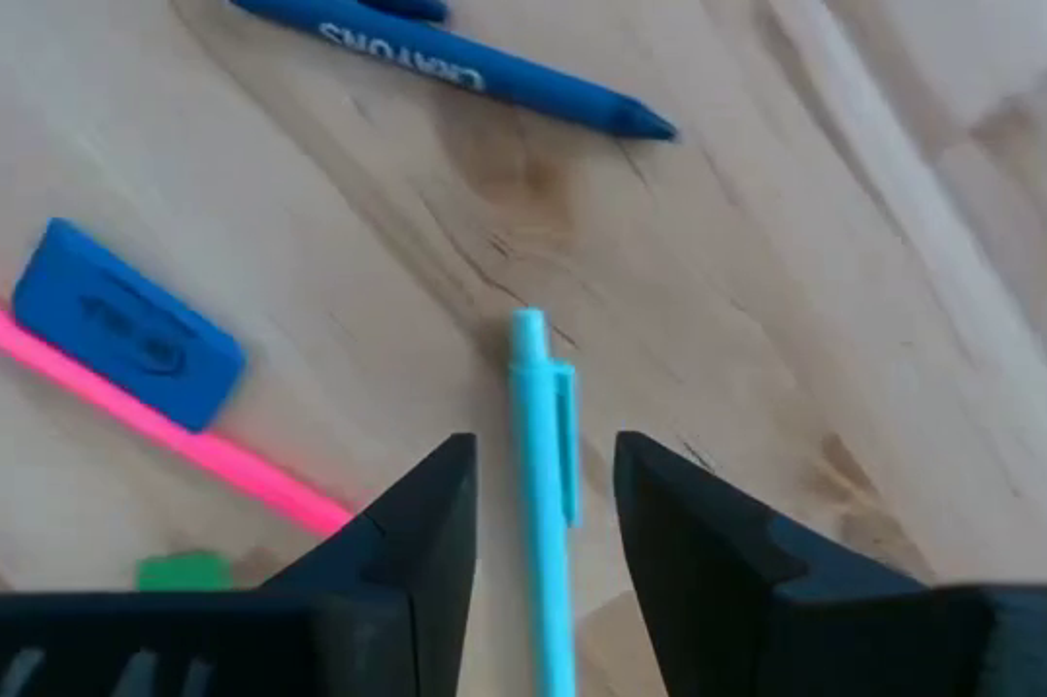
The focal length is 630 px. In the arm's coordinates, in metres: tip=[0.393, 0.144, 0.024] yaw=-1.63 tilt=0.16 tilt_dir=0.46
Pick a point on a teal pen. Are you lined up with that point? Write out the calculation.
Teal pen: pixel (544, 377)
Going straight down, the gripper lands at: (554, 414)
Offset right in the picture ≈ -0.002 m
Offset up in the picture ≈ 0.008 m
Picture right, in the arm's axes = (cos(yaw), sin(yaw)) = (cos(-1.63), sin(-1.63)) = (-0.059, -0.998)
Picture up, in the arm's axes = (-sin(yaw), cos(yaw)) = (0.998, -0.059)
Move = offset right × picture right + offset up × picture up = -0.002 × (-0.059, -0.998) + 0.008 × (0.998, -0.059) = (0.008, 0.002) m
New position = tip + move = (0.393, 0.144) + (0.008, 0.002) = (0.401, 0.146) m
Length of the move = √(0.008² + 0.002²) = 0.008 m
Lined up (within 0.02 m)? 0.008 < 0.02, so yes
